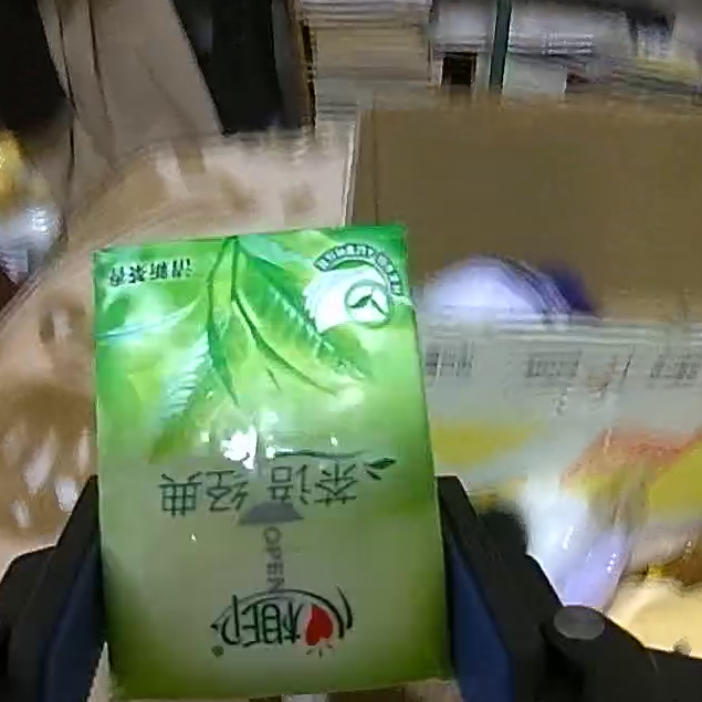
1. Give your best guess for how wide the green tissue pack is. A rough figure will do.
5 centimetres
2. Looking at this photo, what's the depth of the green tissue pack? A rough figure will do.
10 centimetres
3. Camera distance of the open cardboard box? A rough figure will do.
31 centimetres
